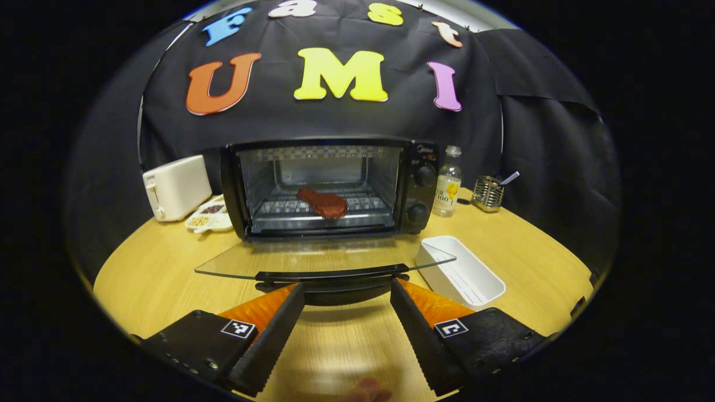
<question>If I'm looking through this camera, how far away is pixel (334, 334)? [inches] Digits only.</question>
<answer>6.1</answer>
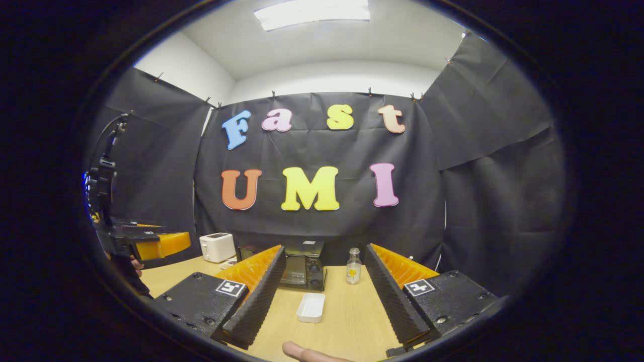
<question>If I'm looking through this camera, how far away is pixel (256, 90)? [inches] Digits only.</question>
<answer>63.0</answer>
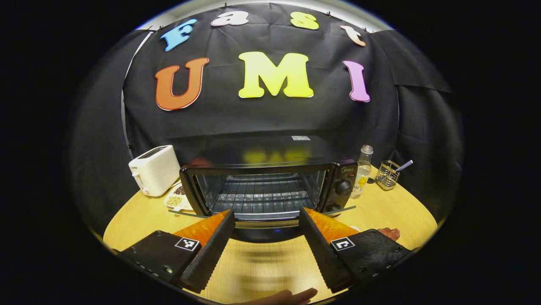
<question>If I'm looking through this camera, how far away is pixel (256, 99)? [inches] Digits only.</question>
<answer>20.6</answer>
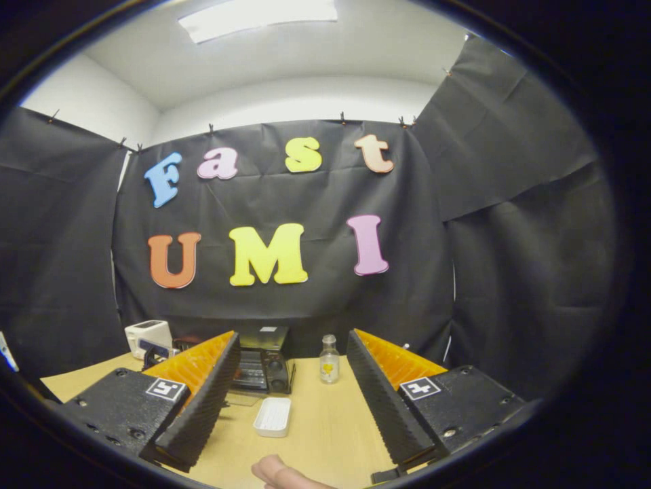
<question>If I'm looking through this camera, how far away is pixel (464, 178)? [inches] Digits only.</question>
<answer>34.3</answer>
